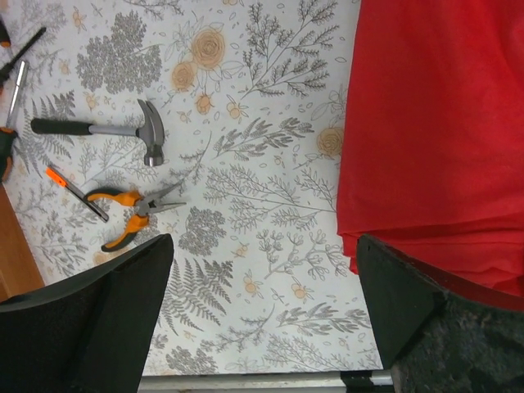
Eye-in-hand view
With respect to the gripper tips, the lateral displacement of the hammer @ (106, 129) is 0.19 m to the left.
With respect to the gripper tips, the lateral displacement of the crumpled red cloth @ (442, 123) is 0.14 m to the right.
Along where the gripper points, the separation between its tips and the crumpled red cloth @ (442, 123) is 0.12 m.
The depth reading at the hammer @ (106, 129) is 0.39 m.
